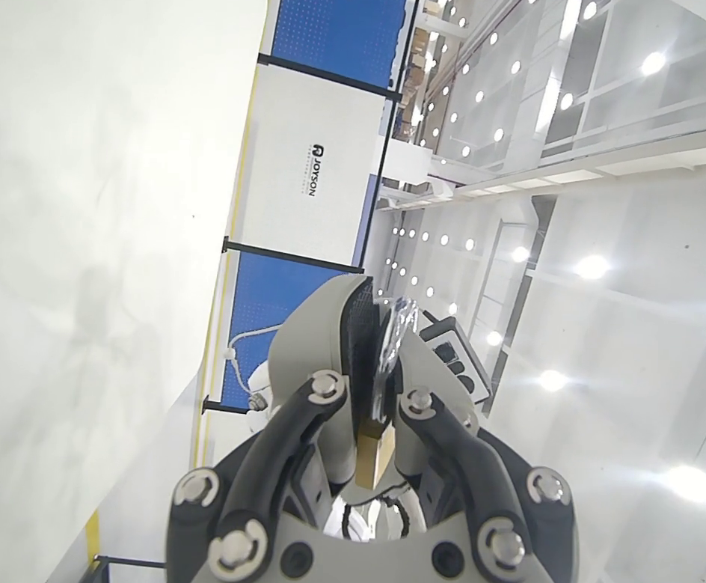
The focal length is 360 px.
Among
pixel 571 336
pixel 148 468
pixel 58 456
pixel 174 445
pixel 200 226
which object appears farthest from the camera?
pixel 571 336

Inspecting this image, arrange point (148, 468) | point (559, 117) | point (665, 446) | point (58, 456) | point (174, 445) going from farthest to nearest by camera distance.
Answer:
point (559, 117)
point (665, 446)
point (174, 445)
point (148, 468)
point (58, 456)

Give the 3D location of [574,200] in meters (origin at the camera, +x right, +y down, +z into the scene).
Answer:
(3.212, -1.324, 4.963)

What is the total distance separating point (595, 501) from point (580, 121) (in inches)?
205.60

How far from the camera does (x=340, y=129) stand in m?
2.999

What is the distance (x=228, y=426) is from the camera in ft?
12.036

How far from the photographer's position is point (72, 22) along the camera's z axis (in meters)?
0.194

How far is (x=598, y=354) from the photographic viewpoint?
13.893 ft

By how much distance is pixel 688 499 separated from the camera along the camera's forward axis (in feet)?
9.878

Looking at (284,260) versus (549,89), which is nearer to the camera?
(284,260)

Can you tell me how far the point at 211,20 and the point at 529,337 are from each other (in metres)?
5.920

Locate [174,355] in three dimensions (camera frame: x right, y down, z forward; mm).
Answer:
(-242, 86, 495)

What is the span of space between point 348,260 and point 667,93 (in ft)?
13.942

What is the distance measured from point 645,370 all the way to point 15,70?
16.449ft

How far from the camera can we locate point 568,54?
209.24 inches

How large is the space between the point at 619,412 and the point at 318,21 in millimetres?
5040

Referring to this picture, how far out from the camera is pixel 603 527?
380.6 cm

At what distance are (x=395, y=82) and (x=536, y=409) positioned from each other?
15.517ft

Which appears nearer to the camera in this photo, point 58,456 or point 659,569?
point 58,456

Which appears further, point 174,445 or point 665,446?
point 665,446

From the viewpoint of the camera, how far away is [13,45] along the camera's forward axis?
16.2cm

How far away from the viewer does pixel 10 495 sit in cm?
21.8

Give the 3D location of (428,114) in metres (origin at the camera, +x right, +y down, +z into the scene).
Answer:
(1.762, -4.153, 8.427)
